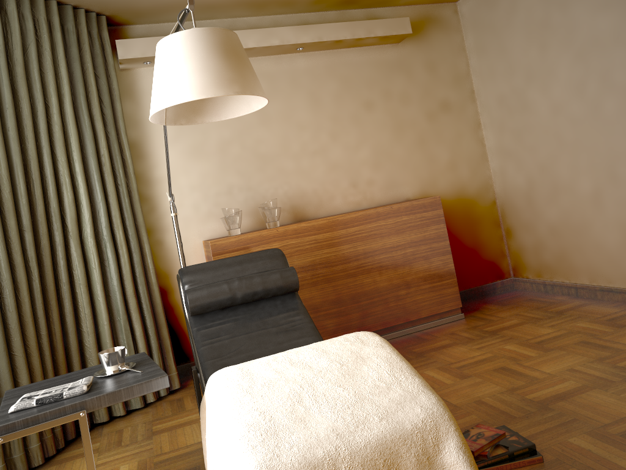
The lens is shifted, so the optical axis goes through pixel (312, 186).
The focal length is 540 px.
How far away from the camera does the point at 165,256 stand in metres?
3.71

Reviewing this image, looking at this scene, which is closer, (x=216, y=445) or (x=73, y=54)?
(x=216, y=445)

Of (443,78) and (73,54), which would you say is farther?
(443,78)

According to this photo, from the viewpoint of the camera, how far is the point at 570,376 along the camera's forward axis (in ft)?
8.15

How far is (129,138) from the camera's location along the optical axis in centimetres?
372

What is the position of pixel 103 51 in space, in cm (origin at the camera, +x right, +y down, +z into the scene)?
(-137, -88, 351)

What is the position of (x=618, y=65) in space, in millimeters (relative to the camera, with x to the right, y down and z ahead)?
(1840, -724, 3246)

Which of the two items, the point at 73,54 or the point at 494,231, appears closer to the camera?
the point at 73,54

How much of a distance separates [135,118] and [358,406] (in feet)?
9.26

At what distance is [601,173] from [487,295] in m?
1.42

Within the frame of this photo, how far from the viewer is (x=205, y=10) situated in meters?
3.77

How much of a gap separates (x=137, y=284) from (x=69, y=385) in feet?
4.97

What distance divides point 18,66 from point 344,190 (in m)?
2.31

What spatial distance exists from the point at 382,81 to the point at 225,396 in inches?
126

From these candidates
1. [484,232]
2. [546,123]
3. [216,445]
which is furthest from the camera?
[484,232]

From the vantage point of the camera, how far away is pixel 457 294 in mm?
3860

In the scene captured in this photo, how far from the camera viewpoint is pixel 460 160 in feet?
14.7

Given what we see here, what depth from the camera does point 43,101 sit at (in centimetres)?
301

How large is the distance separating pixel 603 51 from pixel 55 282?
3.50m

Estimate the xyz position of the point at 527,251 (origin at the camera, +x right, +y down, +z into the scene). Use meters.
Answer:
(1.71, 0.52, 4.30)

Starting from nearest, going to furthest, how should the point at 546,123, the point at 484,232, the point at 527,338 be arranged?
the point at 527,338 < the point at 546,123 < the point at 484,232

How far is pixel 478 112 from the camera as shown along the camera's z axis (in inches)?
180

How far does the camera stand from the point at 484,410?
7.53ft
